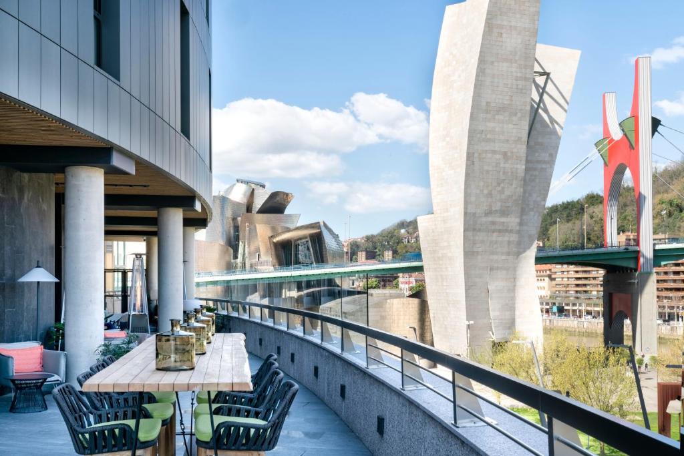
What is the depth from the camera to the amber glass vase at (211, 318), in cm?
784.4
